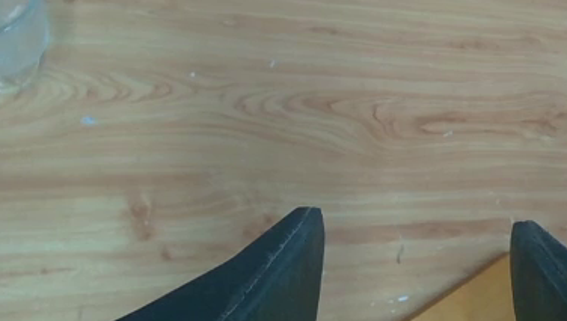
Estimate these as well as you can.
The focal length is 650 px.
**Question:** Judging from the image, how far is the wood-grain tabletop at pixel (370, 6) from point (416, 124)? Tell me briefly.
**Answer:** approx 11.5 centimeters

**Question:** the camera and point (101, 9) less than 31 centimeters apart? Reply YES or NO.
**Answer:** NO

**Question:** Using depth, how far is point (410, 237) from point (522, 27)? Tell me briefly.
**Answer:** 25.1 centimeters

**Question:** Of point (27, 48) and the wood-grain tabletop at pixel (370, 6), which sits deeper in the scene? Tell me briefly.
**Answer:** The wood-grain tabletop at pixel (370, 6) is further.

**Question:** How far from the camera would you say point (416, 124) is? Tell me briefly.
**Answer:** Roughly 56.3 centimeters.

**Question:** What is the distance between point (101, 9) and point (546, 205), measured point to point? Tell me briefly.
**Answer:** 41.1 centimeters

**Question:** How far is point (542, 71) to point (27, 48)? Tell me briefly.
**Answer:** 44.4 centimeters

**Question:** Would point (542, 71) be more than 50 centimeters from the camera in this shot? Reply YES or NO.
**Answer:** YES

